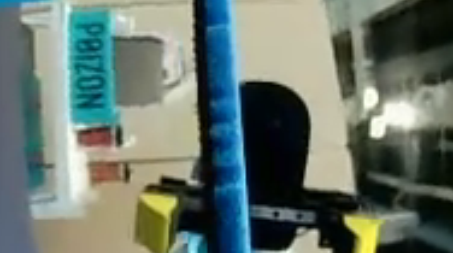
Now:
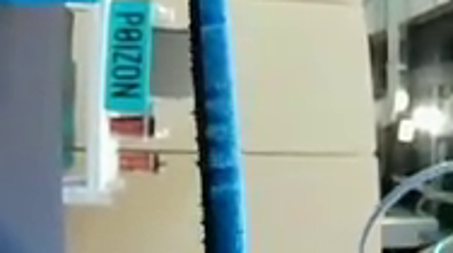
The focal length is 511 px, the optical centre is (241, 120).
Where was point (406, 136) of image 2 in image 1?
[377, 132]
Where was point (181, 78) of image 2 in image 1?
[147, 85]
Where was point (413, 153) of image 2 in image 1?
[386, 149]
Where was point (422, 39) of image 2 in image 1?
[386, 35]
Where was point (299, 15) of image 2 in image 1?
[260, 16]
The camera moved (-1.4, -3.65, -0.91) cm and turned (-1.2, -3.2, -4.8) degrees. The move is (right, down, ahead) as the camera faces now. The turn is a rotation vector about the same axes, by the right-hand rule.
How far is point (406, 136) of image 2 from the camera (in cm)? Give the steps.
Match in image 1: (377, 132)
Lens distortion: too large to triangulate
Depth by eye: about 754.3 cm
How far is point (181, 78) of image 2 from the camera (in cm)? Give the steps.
Match in image 1: (147, 85)
Lens distortion: small
Corrected for the turn = (147, 85) rotated by (1.2, 3.2, 4.8) degrees = (180, 68)
Shift in y = 68 - 78 = -10 px
Pixels from centre = 68 - 120 = -52 px
Depth = (focal length * move down - pixels from centre * move ahead) / shift = (511 * (-3.65) - (-52) * (-0.91)) / (-10) = (-1865.15 - 47.32) / (-10) = -1912.47 / (-10) = 191.2 cm
